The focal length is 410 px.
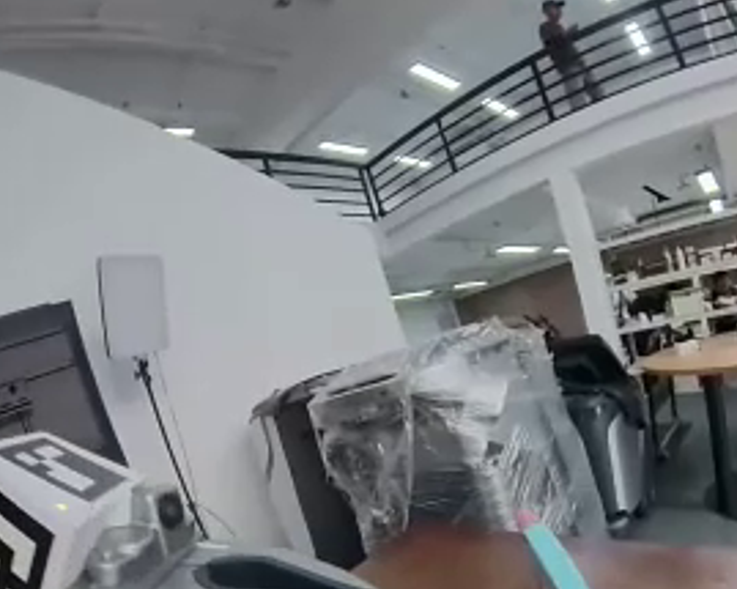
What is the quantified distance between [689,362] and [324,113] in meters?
5.595

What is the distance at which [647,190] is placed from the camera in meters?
3.467

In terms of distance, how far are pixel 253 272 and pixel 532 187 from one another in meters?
2.724

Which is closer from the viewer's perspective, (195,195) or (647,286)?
(195,195)

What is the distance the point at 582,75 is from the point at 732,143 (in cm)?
154.3

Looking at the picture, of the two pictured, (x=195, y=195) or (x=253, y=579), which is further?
(x=195, y=195)

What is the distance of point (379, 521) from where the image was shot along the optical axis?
93.0 centimetres

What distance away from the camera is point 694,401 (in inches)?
99.63

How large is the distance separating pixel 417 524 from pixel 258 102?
703.5cm

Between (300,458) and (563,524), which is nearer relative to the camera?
(563,524)

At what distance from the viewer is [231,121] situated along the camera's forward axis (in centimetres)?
679.2

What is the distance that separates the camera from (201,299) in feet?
6.780

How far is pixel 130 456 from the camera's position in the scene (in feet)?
5.001

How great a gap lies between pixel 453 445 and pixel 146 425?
135.5 cm

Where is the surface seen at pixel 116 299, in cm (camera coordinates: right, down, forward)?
(-92.7, -2.6, 152.3)

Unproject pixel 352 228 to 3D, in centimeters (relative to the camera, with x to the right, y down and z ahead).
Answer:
(-11.6, -45.3, 301.3)

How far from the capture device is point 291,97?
242.43 inches

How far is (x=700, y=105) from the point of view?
2656mm

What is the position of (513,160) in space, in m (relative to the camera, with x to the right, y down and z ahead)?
(1.261, -1.283, 3.781)

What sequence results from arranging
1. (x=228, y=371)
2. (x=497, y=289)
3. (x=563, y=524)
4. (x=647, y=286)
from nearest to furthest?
1. (x=563, y=524)
2. (x=228, y=371)
3. (x=647, y=286)
4. (x=497, y=289)

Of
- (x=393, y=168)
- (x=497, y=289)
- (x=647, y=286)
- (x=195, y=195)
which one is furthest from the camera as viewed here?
(x=497, y=289)

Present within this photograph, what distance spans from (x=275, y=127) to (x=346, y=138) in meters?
1.062

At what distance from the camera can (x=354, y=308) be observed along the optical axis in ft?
9.001
